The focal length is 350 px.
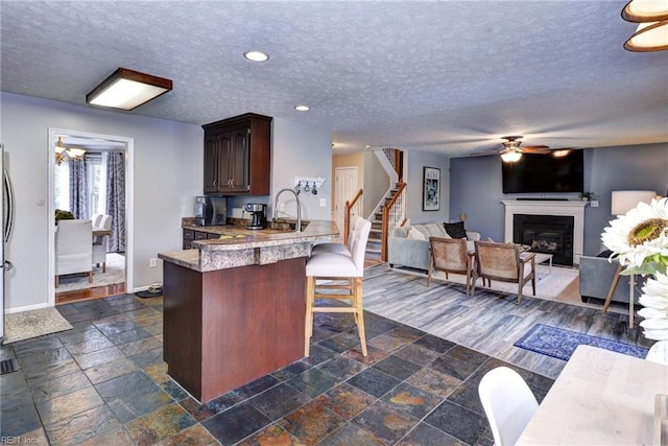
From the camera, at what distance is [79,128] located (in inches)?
165

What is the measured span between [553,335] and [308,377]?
253 cm

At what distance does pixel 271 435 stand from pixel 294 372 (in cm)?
70

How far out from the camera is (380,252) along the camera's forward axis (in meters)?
7.72

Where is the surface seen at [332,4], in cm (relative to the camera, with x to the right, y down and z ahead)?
(-1, -117, 191)

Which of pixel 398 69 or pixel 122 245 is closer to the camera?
pixel 398 69

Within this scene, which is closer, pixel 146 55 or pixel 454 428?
pixel 454 428

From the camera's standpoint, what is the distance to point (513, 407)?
1.08 metres

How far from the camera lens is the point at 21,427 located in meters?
1.98

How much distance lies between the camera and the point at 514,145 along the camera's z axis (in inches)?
225

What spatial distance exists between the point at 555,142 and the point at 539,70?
14.2ft

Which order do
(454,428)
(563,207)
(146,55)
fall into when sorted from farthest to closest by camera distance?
1. (563,207)
2. (146,55)
3. (454,428)

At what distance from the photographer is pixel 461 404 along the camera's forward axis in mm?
2273

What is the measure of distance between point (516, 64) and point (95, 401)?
3761 mm

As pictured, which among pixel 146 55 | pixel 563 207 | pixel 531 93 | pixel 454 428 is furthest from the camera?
pixel 563 207

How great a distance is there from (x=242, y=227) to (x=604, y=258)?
471 centimetres

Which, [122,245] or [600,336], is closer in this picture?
[600,336]

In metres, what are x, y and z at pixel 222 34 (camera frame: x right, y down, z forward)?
(-0.71, -1.20, 2.27)

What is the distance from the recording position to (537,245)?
788 cm

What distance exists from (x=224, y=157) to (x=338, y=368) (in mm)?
3312

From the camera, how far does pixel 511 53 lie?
2523 millimetres

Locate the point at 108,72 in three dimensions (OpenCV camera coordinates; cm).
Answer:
(-190, -126, 298)

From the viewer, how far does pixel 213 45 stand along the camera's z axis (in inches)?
95.5
